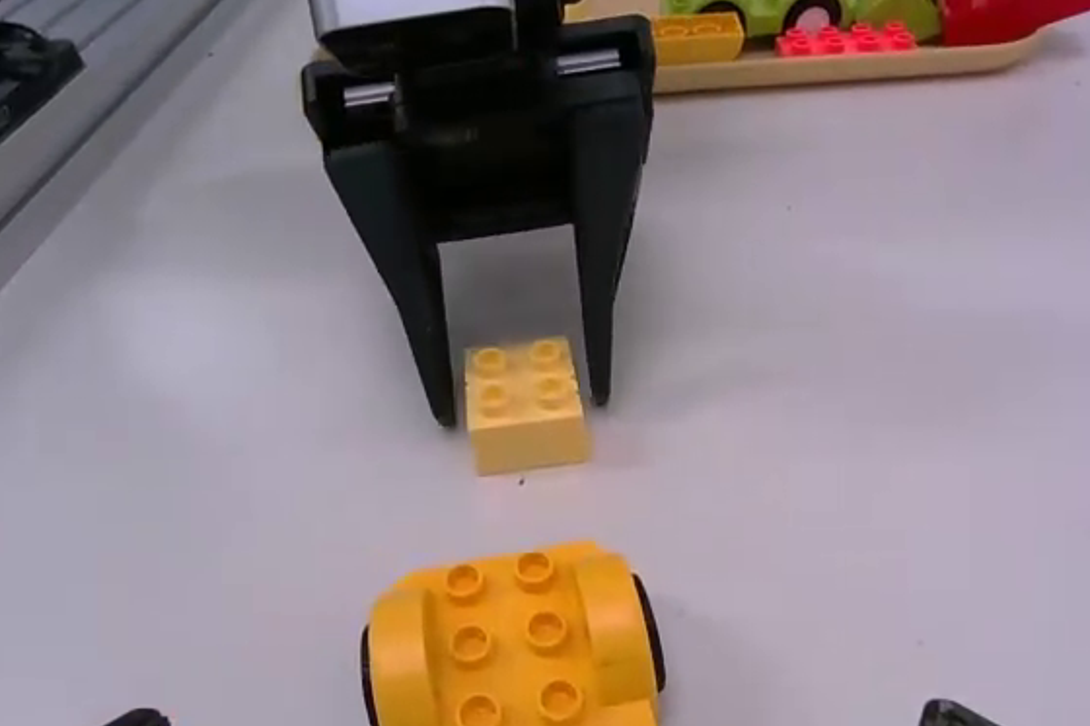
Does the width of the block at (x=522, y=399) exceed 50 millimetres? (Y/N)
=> N
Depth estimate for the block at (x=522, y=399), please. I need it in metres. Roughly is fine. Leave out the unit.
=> 0.21
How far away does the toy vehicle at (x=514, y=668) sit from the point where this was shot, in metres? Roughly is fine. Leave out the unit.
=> 0.16
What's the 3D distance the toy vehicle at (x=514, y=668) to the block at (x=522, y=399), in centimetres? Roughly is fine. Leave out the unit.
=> 8
